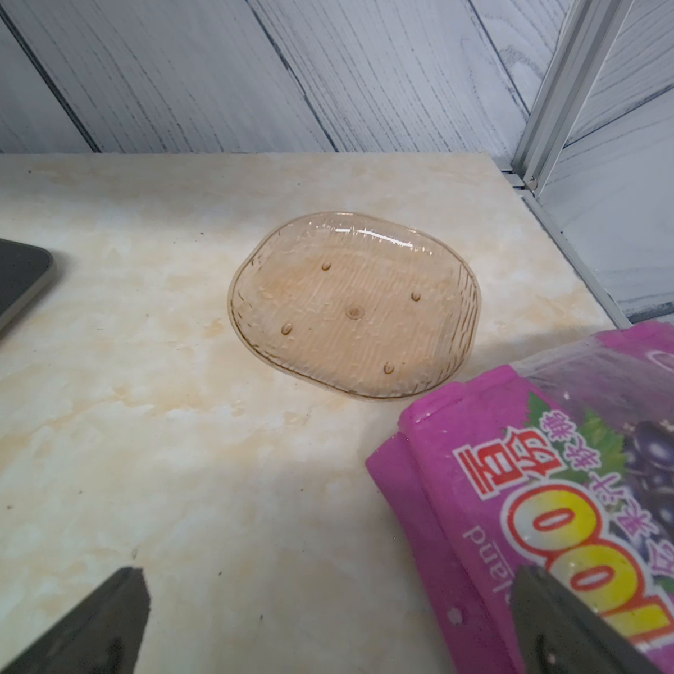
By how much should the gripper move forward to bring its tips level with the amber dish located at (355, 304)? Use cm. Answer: 15.8
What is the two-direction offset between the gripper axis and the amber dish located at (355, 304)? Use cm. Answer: right by 1.2, up by 0.9
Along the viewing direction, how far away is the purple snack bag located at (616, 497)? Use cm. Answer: 11.7
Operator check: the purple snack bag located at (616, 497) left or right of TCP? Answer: right
